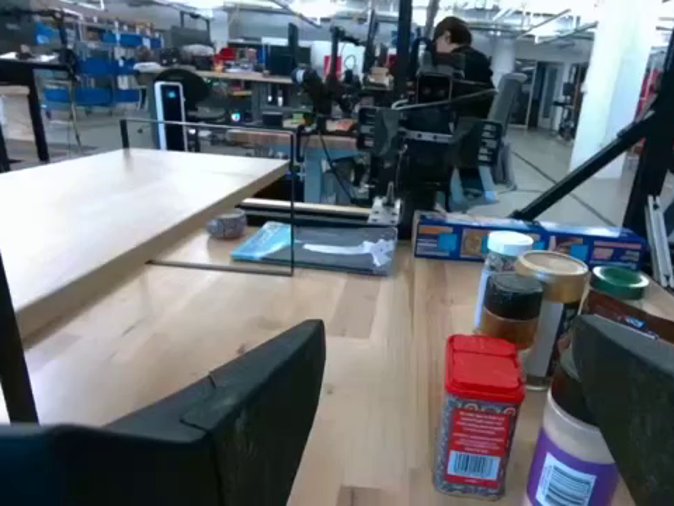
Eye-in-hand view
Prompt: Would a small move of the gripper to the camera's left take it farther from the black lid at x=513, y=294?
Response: yes

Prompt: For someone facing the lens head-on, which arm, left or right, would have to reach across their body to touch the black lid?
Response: right

